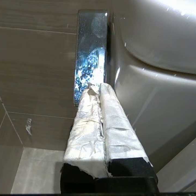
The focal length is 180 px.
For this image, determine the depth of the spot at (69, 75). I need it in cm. Measured from the camera, the spot at (69, 75) is 47.5 cm away.
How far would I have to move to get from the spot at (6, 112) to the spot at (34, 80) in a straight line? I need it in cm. The vector from the spot at (6, 112) to the spot at (34, 80) has a length of 22.1 cm.
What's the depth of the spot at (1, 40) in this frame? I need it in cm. From the lens, the spot at (1, 40) is about 38.3 cm away.
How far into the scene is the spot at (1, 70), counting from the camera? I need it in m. Along the camera's viewing axis, the spot at (1, 70) is 0.456 m out.
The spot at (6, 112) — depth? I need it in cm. The spot at (6, 112) appears at a camera distance of 61.6 cm.
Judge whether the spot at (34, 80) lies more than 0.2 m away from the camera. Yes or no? Yes.
